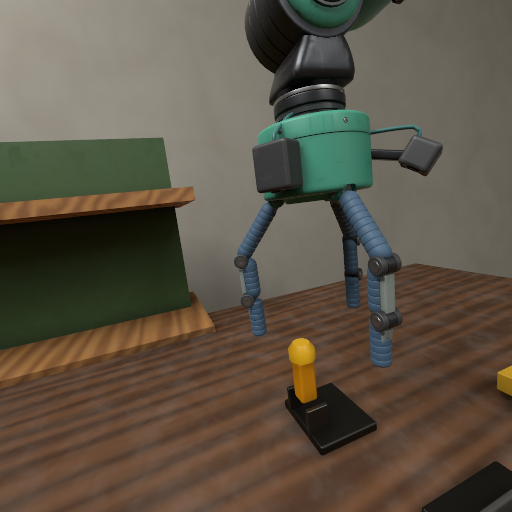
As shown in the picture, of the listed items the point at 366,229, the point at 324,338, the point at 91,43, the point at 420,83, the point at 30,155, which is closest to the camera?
the point at 366,229

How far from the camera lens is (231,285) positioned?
1459mm

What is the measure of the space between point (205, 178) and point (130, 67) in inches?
21.29

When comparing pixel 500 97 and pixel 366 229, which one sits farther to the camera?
pixel 500 97

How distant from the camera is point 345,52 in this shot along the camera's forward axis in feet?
0.731

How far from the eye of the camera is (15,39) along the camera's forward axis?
3.441 ft

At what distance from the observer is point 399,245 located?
6.025 ft

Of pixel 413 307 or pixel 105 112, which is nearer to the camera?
pixel 413 307

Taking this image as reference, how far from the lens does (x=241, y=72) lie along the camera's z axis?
1354mm

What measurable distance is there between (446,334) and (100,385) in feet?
2.140

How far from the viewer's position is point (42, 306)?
708 millimetres

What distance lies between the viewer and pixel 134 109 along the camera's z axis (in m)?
1.212

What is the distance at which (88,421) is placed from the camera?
16.36 inches

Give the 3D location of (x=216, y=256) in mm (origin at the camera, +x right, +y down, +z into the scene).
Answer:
(-200, 3, 1413)

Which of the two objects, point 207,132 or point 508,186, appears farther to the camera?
point 508,186

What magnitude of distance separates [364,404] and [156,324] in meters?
0.537

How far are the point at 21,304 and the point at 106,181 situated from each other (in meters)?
0.369

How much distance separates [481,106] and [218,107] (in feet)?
6.216

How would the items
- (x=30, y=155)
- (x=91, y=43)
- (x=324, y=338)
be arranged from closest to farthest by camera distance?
(x=324, y=338) → (x=30, y=155) → (x=91, y=43)

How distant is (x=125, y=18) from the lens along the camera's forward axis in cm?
116.3

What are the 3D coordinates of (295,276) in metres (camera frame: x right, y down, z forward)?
(0.224, 0.116, 1.588)

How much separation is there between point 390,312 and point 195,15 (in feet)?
5.183

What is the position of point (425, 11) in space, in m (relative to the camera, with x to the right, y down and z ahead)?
(1.028, -1.483, 1.697)
